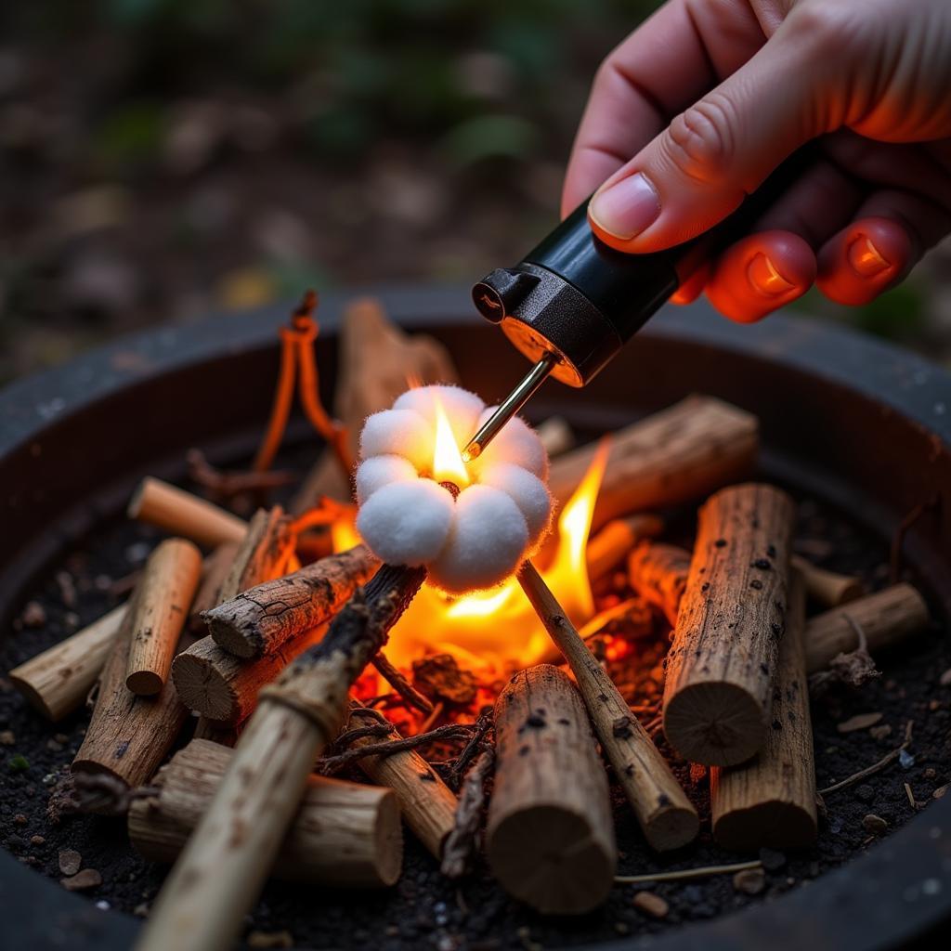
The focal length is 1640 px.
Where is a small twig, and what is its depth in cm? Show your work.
Position in the image: (393, 748)
Endpoints: (319, 766), (471, 726)
Size in pixels = sqrt((471 - 319)**2 + (766 - 726)**2) = 157 px
Actual size ~ 4.1 cm
Depth = focal length * actual size / size in pixels = 1640 * 4.1 / 157 = 42.8 cm
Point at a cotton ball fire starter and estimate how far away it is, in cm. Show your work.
Position in the image: (449, 490)
Endpoints: (373, 414), (522, 559)
Size in pixels = sqrt((522 - 373)**2 + (559 - 414)**2) = 208 px
Actual size ~ 5.1 cm
Depth = focal length * actual size / size in pixels = 1640 * 5.1 / 208 = 40.2 cm
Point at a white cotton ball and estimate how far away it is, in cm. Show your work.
Position in the image: (481, 542)
Endpoints: (450, 593), (506, 494)
Size in pixels = sqrt((506 - 450)**2 + (593 - 494)**2) = 114 px
Actual size ~ 2.7 cm
Depth = focal length * actual size / size in pixels = 1640 * 2.7 / 114 = 38.8 cm
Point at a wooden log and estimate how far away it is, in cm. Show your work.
Position in the image: (618, 730)
Endpoints: (524, 565), (683, 844)
Size in pixels = sqrt((683 - 524)**2 + (844 - 565)**2) = 321 px
Actual size ~ 8.2 cm
Depth = focal length * actual size / size in pixels = 1640 * 8.2 / 321 = 41.9 cm
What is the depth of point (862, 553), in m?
0.534
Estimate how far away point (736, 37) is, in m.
0.487
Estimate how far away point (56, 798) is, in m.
0.435
